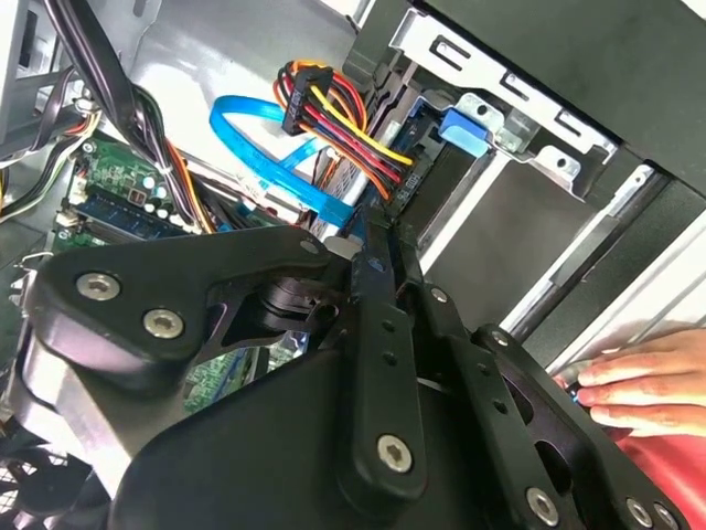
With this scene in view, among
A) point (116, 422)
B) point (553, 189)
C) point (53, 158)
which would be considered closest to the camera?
point (116, 422)

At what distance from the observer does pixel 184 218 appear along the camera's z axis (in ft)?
0.88

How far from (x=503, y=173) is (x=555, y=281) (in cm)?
12.5

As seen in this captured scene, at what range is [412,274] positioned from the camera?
0.427 feet

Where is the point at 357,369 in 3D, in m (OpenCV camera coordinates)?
(0.001, 0.018, 0.075)

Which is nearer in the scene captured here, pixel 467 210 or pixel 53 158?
pixel 467 210

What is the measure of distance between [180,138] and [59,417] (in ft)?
0.87

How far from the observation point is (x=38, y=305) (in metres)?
0.06

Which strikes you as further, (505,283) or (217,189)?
(217,189)

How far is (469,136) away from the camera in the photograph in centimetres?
14.6

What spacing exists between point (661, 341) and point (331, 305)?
0.40 m

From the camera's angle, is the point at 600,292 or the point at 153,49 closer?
the point at 600,292

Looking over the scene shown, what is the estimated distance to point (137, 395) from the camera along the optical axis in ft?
0.22

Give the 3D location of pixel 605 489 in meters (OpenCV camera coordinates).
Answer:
(0.047, 0.042, 0.079)

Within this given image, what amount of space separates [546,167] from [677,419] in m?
0.31

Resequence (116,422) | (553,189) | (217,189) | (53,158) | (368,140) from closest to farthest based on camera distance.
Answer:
(116,422) < (368,140) < (553,189) < (217,189) < (53,158)

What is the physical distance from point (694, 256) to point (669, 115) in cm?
30.3

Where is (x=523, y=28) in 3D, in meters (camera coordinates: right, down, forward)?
(0.048, -0.065, 0.121)

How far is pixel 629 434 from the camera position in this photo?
1.247ft

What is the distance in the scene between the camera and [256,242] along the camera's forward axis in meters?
0.10

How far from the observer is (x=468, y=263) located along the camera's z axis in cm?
26.9

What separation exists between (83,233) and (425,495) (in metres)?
0.32

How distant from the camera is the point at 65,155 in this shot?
0.28 metres
